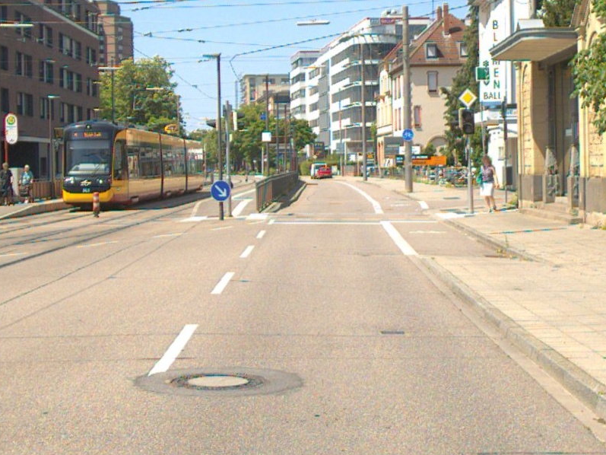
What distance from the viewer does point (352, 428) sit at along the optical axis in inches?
294

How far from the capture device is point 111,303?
14.6m

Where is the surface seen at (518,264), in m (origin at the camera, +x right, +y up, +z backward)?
(3.31, -0.54, -18.80)

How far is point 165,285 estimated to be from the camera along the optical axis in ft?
54.5

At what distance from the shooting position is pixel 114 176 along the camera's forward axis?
49.1 meters

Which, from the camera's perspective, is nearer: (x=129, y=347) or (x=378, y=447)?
(x=378, y=447)

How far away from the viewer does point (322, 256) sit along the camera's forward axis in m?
21.6

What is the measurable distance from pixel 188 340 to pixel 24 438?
158 inches

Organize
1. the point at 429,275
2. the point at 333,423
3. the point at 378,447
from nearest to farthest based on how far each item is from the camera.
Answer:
the point at 378,447
the point at 333,423
the point at 429,275

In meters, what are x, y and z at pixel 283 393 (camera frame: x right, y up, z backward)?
(-0.13, -1.10, -8.61)

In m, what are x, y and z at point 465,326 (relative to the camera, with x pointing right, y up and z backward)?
(1.62, -0.94, -12.26)

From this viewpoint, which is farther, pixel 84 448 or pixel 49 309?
pixel 49 309

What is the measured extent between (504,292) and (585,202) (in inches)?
566

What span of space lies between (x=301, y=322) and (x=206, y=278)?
215 inches

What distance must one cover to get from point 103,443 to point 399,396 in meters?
2.17

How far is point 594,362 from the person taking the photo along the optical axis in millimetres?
9256

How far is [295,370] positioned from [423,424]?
2.08 m

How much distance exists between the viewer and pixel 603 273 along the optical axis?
1667 centimetres

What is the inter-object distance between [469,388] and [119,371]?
2713 mm

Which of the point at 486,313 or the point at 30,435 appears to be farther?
the point at 486,313

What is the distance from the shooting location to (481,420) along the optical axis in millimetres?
7697

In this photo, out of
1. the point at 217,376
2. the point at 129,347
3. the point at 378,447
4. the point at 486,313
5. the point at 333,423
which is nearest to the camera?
the point at 378,447

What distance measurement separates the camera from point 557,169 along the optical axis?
3379 cm
